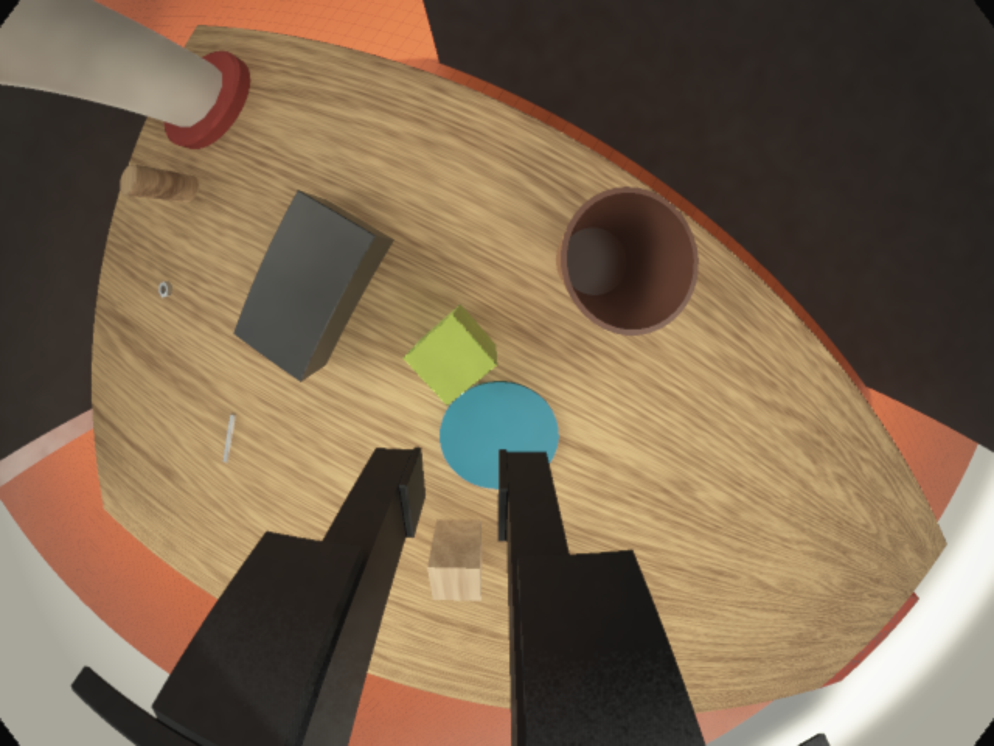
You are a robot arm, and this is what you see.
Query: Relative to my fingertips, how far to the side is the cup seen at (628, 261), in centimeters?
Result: right by 10.0 cm
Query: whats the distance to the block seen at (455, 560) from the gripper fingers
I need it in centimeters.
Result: 19.0 cm
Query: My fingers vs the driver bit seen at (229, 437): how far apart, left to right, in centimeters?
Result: left by 23.2 cm
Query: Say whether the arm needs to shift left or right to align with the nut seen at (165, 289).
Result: left
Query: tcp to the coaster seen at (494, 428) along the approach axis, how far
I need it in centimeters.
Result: 16.1 cm
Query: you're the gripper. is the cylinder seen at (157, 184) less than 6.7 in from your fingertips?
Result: no
